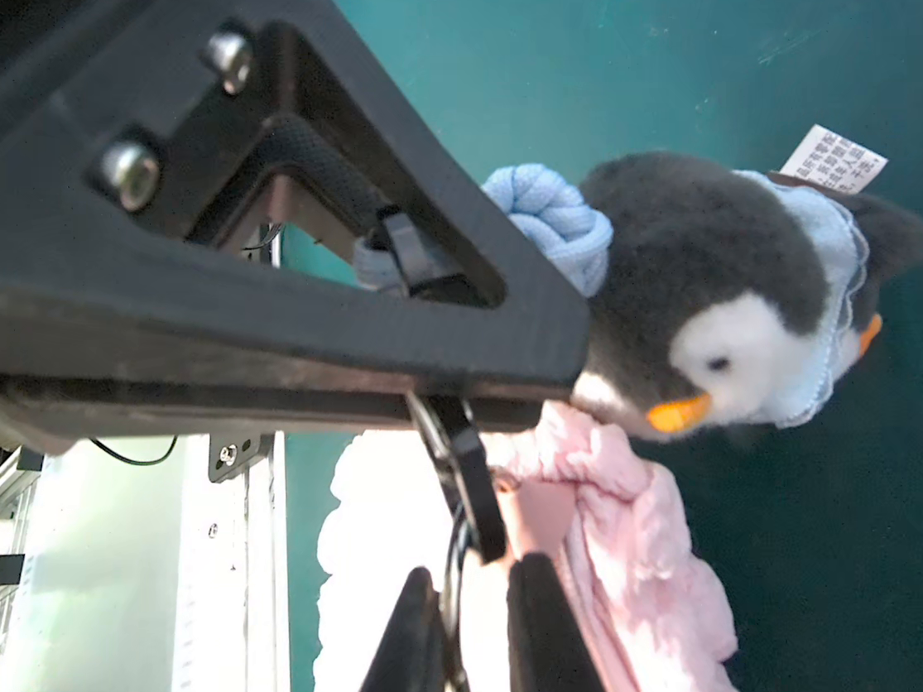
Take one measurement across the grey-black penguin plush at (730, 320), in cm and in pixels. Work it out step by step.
Actual span ≈ 4.8 cm
Edge pixels: (708, 425), (762, 176)
Span in the image = √((762 - 708)² + (425 - 176)²) = 255 px
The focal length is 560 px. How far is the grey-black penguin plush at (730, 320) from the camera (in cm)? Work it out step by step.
Distance = focal length × actual span / span in the image = 560 × 4.8 / 255 = 10.5 cm
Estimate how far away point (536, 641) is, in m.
0.063
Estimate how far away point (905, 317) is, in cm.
17.0
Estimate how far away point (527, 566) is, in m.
0.077
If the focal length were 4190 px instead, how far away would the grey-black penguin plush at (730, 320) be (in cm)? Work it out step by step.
Distance = focal length × actual span / span in the image = 4190 × 4.8 / 255 = 78.9 cm
